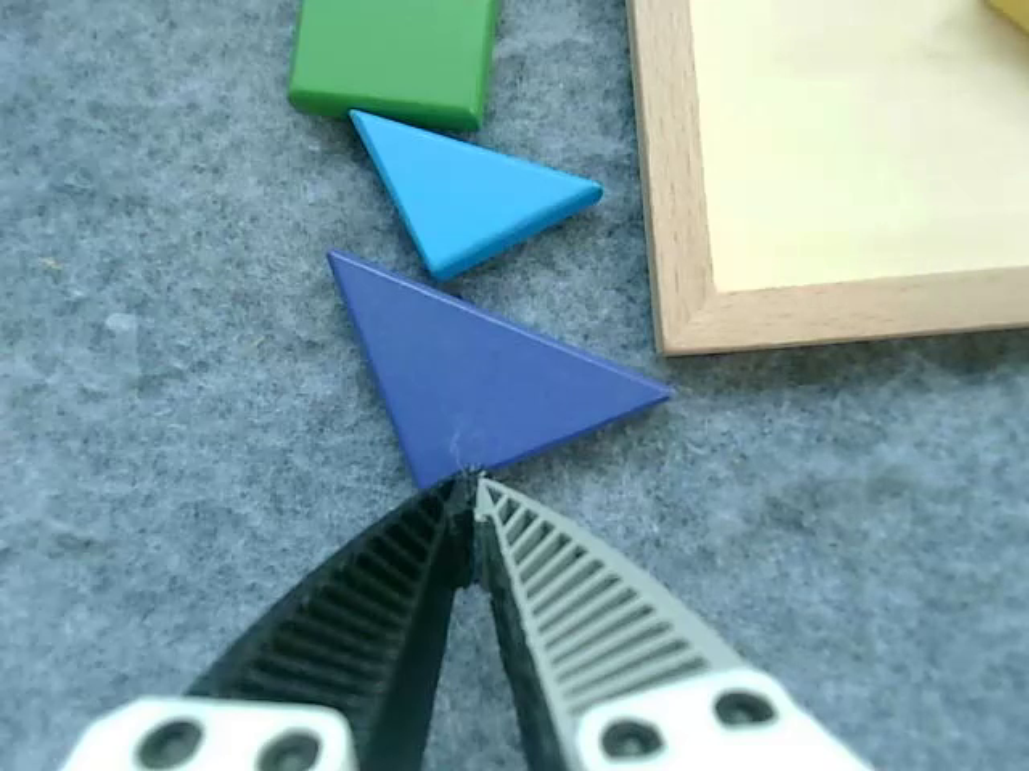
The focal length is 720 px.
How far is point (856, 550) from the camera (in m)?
0.127
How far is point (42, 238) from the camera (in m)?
0.139
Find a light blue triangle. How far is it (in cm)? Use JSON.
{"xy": [467, 201], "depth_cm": 12.7}
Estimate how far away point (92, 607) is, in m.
0.135
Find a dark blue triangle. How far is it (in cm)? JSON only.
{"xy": [484, 378], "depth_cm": 12.4}
